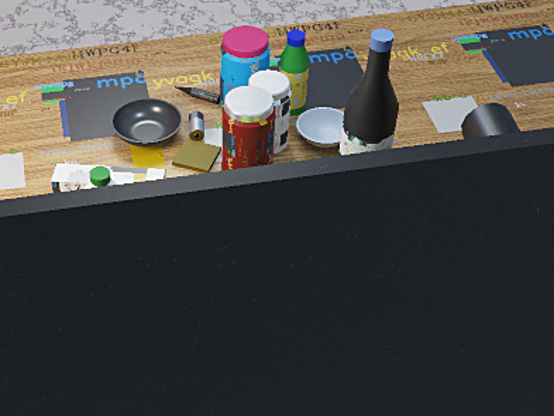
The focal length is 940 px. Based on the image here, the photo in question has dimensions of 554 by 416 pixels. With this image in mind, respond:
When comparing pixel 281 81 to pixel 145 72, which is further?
pixel 145 72

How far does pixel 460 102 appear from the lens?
1.669 meters

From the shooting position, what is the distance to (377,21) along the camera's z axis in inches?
72.62

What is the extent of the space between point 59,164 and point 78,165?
29 millimetres

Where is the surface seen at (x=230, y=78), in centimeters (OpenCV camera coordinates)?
(-7.6, -21.2, 154.3)

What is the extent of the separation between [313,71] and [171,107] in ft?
0.952

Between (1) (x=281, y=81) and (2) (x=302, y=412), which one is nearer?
(2) (x=302, y=412)

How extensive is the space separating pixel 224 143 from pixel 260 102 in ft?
0.286

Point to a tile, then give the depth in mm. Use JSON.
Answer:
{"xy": [196, 155], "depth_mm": 1526}

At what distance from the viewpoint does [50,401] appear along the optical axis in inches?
35.54

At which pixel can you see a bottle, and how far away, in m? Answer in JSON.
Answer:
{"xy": [296, 69], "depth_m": 1.557}

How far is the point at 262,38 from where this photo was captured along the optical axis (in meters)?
1.530

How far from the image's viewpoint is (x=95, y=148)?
154.0 cm

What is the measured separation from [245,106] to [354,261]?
23.03 inches

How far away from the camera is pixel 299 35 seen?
1.538m

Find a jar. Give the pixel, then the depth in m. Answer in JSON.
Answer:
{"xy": [247, 129], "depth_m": 1.401}

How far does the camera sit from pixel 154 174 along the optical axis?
1444 millimetres

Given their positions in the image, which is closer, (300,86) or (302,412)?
(302,412)

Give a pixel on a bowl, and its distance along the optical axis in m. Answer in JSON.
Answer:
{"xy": [322, 126], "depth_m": 1.599}

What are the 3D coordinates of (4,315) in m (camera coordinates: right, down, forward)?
(-0.238, 0.094, 0.804)

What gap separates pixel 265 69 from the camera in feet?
5.076
